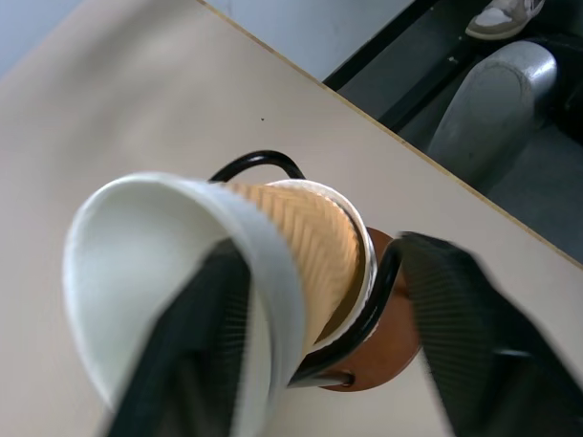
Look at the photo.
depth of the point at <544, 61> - 0.348 m
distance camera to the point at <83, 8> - 0.467 m
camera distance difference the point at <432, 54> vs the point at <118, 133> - 0.628 m
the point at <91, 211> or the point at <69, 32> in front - The point at <91, 211>
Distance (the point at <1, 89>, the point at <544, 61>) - 0.611 m
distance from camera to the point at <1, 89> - 0.460 m
